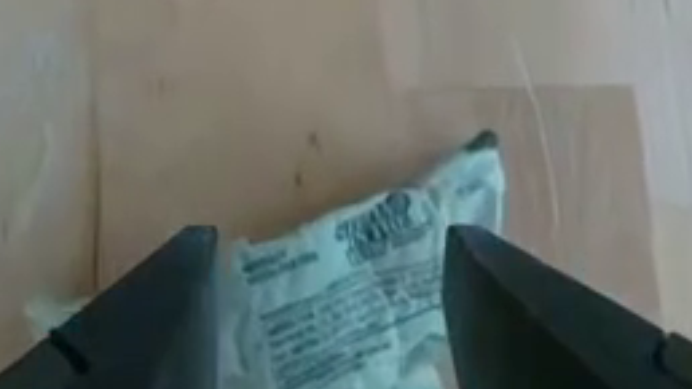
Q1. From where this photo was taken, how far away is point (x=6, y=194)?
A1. Its depth is about 0.119m.

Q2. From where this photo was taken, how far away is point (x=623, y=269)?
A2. Its depth is about 0.145m.

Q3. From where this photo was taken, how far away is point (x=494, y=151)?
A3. Its depth is about 0.137m.

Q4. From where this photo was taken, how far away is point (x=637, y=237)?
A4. Its depth is about 0.146m.

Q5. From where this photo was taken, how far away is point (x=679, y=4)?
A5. Its depth is about 0.152m.

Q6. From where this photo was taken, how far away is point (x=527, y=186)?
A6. Its depth is about 0.142m.

